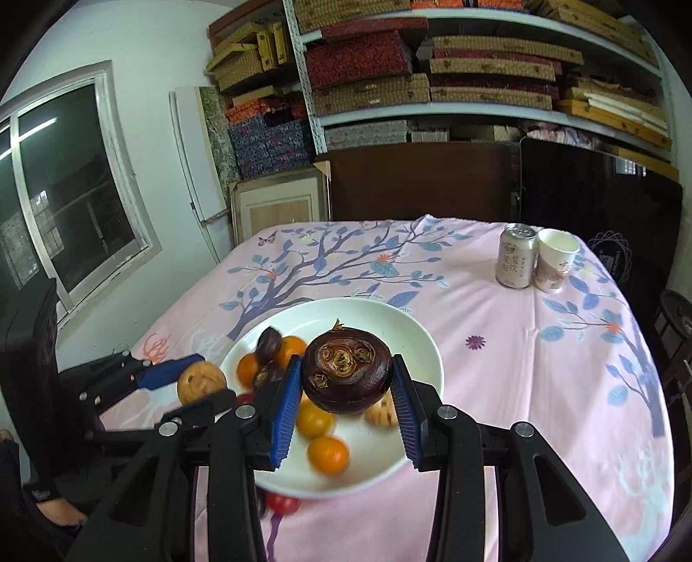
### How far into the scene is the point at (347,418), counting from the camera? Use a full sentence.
The point at (347,418) has a depth from the camera of 250mm.

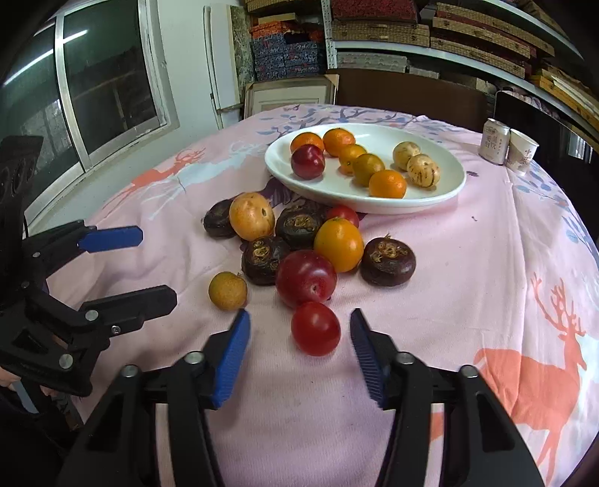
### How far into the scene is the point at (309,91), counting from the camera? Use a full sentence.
The point at (309,91) has a depth from the camera of 1084mm.

